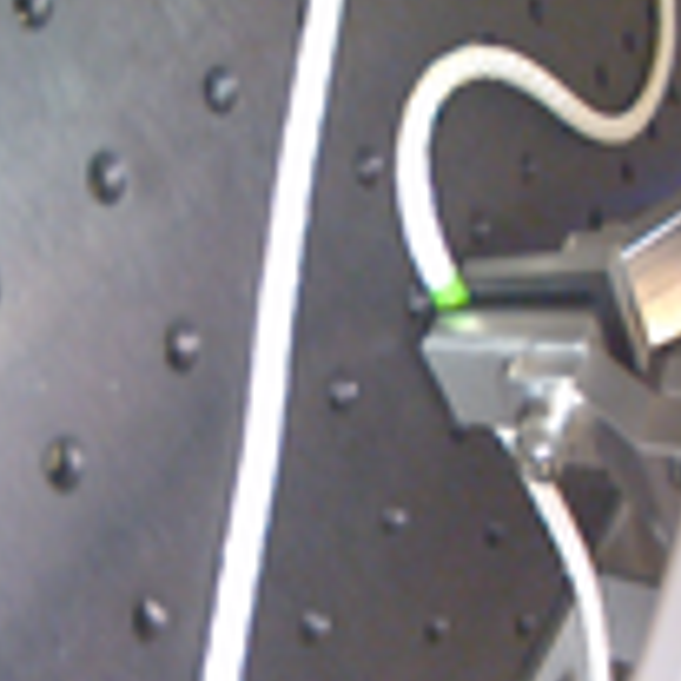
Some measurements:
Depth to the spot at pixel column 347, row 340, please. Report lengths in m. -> 0.135 m
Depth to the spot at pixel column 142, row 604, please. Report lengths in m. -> 0.109 m
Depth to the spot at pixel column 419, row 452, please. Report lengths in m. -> 0.147 m
